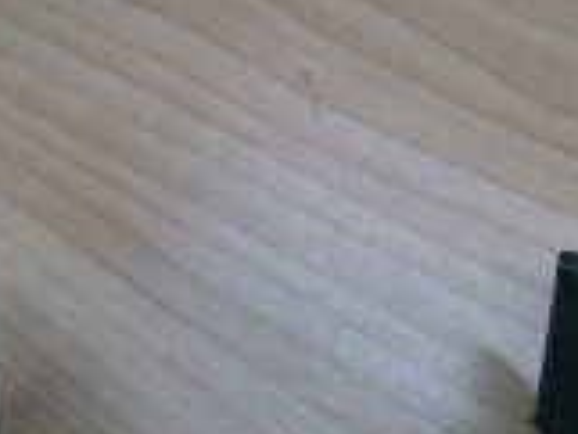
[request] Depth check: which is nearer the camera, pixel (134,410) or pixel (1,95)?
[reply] pixel (134,410)
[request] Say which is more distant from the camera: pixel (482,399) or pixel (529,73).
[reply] pixel (529,73)
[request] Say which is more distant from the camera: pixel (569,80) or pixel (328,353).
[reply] pixel (569,80)
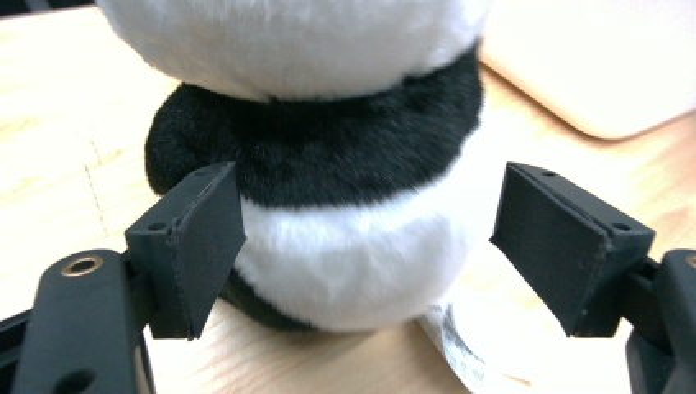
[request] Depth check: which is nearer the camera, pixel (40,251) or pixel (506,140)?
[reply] pixel (40,251)
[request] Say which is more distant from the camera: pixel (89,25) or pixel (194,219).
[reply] pixel (89,25)
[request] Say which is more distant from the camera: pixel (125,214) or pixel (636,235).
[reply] pixel (125,214)
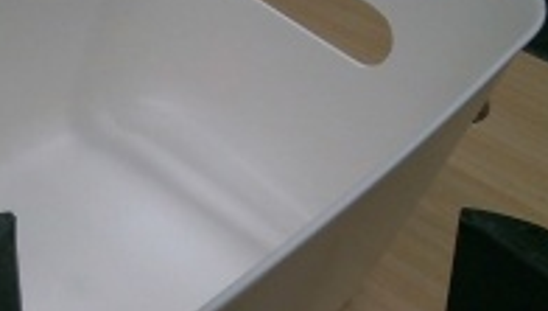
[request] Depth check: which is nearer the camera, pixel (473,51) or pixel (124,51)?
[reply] pixel (473,51)
